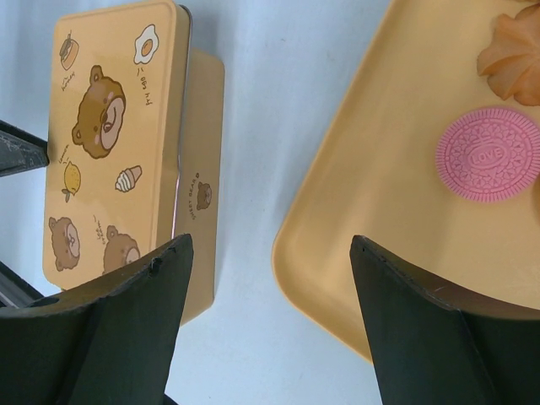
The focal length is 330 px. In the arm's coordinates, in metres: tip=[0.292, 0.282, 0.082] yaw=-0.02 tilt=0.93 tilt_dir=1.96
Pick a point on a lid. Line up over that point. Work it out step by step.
Lid: at (121, 56)
Spot straight below the gripper: (320, 226)
Error right in the image: about -0.104 m
Error up in the image: about 0.104 m
Image right, in the arm's axes = (cos(yaw), sin(yaw)) = (cos(-0.02), sin(-0.02)) = (1.000, -0.020)
Image up, in the arm's axes = (-sin(yaw), cos(yaw)) = (0.020, 1.000)
Move = error right * image right + error up * image up = -0.104 * (1.000, -0.020) + 0.104 * (0.020, 1.000) = (-0.102, 0.106) m
Goal = tip + move = (0.292, 0.282) + (-0.102, 0.106) = (0.190, 0.388) m
Distance to move = sqrt((-0.102)^2 + 0.106^2) = 0.147 m
Lined up to begin with (within 0.02 m)? 0.147 >= 0.02, so no
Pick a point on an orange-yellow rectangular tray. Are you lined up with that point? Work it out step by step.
Orange-yellow rectangular tray: at (372, 185)
Spot straight below the gripper: (320, 226)
Error right in the image: about 0.031 m
Error up in the image: about 0.026 m
Image right, in the arm's axes = (cos(yaw), sin(yaw)) = (cos(-0.02), sin(-0.02)) = (1.000, -0.020)
Image up, in the arm's axes = (-sin(yaw), cos(yaw)) = (0.020, 1.000)
Move = error right * image right + error up * image up = 0.031 * (1.000, -0.020) + 0.026 * (0.020, 1.000) = (0.032, 0.025) m
Goal = tip + move = (0.292, 0.282) + (0.032, 0.025) = (0.324, 0.307) m
Distance to move = sqrt(0.032^2 + 0.025^2) = 0.041 m
Lined up (within 0.02 m)? 0.041 >= 0.02, so no
